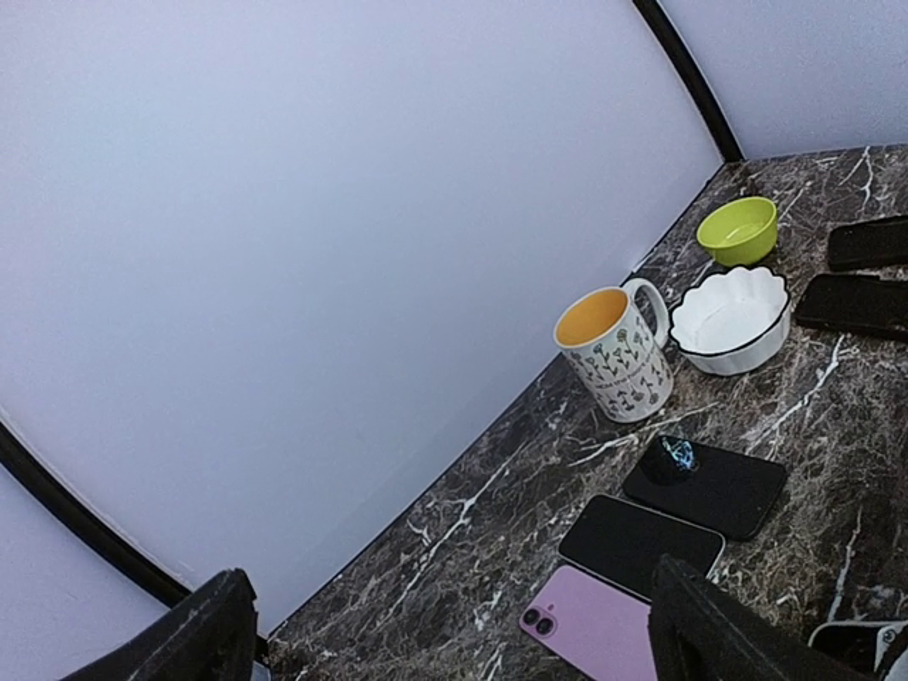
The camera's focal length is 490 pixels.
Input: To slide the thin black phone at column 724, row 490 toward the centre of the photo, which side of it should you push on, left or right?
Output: right
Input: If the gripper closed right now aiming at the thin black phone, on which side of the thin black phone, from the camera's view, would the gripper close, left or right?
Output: left
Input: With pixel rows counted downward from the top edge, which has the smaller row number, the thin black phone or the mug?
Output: the mug
